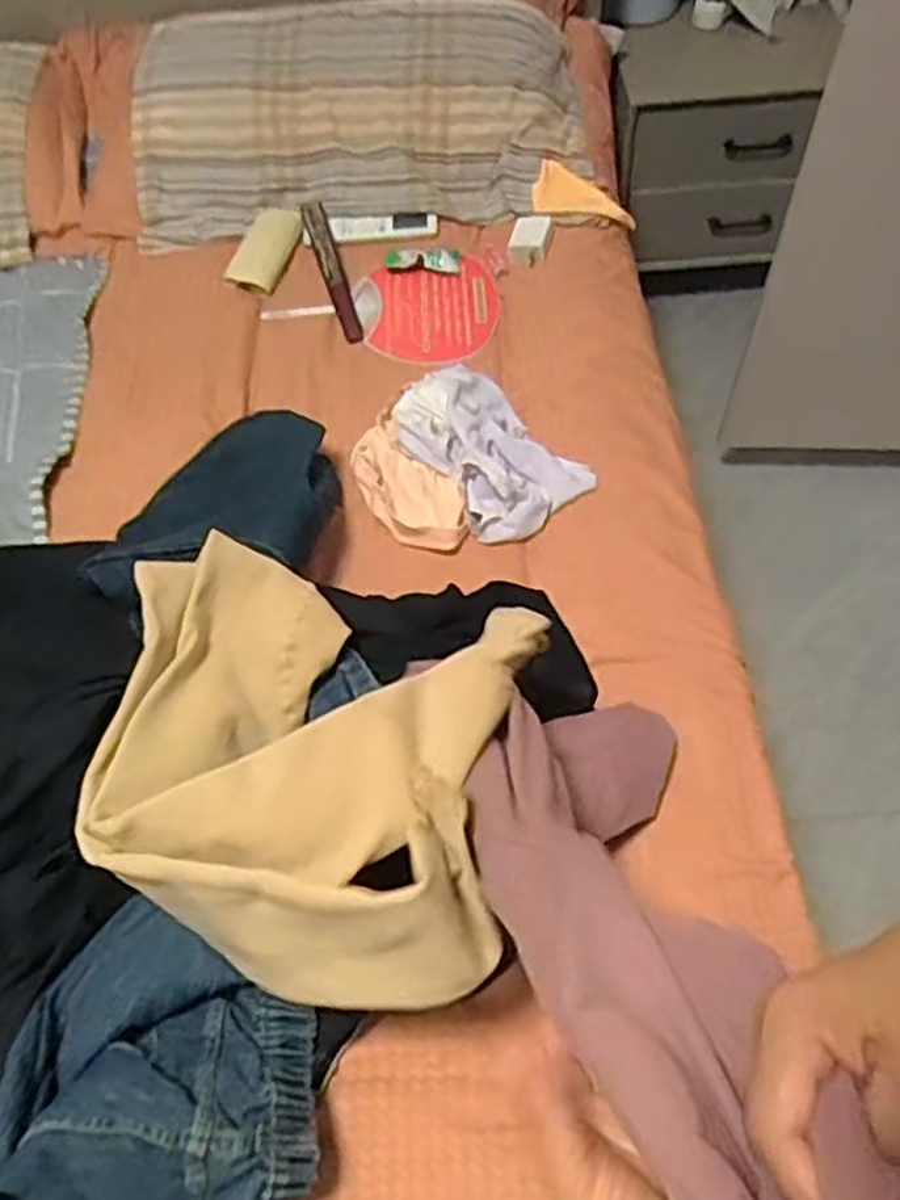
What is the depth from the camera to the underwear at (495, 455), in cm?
99.4
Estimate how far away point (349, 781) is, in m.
0.586
